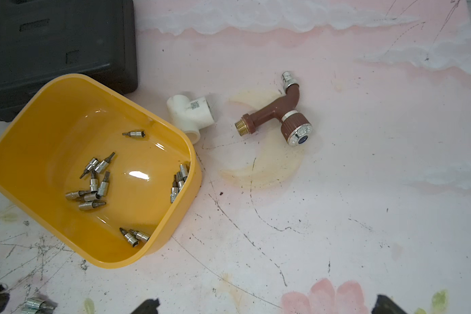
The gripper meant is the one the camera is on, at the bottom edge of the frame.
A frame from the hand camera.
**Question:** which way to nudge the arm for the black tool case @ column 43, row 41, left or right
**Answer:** Left, that's it.

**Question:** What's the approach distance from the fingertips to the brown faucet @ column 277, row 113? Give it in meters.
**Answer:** About 0.262m, forward only.

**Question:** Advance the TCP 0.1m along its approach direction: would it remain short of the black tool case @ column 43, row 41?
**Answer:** Yep

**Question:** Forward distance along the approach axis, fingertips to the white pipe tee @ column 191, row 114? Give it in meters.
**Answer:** 0.252m along the approach axis.

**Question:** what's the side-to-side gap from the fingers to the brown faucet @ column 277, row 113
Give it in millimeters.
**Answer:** Just about 17mm right.

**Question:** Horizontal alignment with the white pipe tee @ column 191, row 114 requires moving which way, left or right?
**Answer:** Left, I think.

